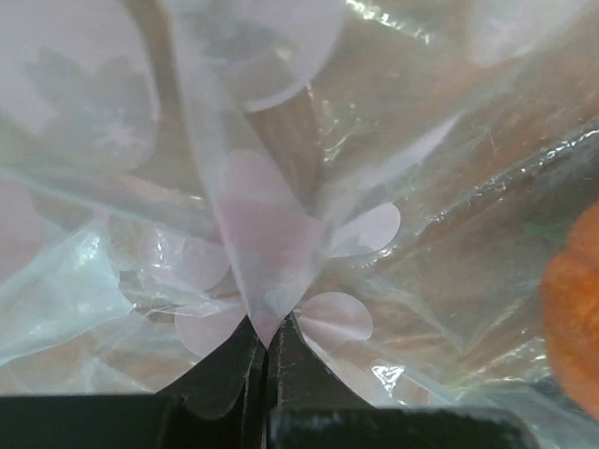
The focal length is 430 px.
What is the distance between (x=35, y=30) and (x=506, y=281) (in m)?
0.14

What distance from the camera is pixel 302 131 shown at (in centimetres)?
11.0

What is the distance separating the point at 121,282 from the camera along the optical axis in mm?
136

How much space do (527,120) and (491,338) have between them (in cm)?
7.0

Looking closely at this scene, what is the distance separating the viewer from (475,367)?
146 millimetres

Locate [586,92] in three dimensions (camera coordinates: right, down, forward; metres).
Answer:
(0.068, -0.031, 0.103)

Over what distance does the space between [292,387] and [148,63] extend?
3.04 inches

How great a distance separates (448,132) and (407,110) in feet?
0.04

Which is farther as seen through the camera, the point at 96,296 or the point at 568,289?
the point at 96,296

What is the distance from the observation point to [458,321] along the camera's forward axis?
0.457 feet

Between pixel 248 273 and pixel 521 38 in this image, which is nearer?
pixel 521 38

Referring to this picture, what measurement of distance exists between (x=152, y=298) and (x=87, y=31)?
0.08 m

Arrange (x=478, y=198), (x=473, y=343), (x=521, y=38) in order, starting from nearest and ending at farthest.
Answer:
(x=521, y=38) < (x=478, y=198) < (x=473, y=343)

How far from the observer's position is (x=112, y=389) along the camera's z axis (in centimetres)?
14.9

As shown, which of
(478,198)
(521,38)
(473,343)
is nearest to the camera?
(521,38)

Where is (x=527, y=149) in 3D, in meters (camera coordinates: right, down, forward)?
(0.059, -0.019, 0.111)

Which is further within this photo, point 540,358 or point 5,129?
point 540,358

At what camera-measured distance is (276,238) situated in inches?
4.85

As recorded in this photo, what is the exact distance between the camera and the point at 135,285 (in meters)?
0.14

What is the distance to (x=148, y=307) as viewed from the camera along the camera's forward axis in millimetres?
140

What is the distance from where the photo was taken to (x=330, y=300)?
0.14 m

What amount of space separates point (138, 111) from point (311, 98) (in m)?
0.04

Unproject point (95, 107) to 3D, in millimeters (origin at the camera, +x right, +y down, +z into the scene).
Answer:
(-49, -28, 105)
